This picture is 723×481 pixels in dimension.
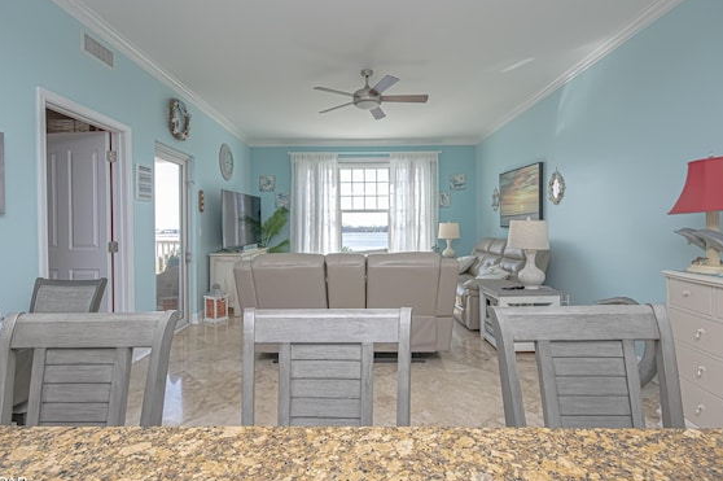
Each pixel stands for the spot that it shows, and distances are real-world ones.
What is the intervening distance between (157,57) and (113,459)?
3785mm

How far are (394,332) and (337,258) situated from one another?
2140mm

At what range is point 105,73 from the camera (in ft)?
9.80

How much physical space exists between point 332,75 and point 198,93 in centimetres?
164

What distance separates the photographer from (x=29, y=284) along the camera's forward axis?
7.59 feet

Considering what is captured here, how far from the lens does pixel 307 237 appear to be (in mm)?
7167

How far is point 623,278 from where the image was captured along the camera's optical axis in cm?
333

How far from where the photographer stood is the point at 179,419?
239 centimetres

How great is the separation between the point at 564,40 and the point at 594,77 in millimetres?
555

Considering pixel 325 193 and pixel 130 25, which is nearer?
pixel 130 25

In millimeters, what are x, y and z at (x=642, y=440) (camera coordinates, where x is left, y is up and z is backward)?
(-441, -314, -659)

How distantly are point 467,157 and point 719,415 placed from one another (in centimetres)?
582

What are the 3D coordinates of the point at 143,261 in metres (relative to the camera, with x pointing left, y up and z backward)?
(1.96, -0.18, -3.56)

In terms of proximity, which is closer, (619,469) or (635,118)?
(619,469)

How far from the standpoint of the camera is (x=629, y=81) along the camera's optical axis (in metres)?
3.20

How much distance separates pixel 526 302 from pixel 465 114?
3.04 meters

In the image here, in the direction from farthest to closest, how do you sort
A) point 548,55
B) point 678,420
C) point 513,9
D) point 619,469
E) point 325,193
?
1. point 325,193
2. point 548,55
3. point 513,9
4. point 678,420
5. point 619,469

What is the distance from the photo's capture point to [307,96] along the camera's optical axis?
4657 millimetres

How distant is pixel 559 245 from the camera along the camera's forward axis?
4420mm

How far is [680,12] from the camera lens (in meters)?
2.68

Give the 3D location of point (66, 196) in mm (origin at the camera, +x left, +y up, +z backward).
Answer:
(2430, 365, -3237)

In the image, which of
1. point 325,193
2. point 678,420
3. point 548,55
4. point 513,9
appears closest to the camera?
point 678,420

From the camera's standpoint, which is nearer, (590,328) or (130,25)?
(590,328)
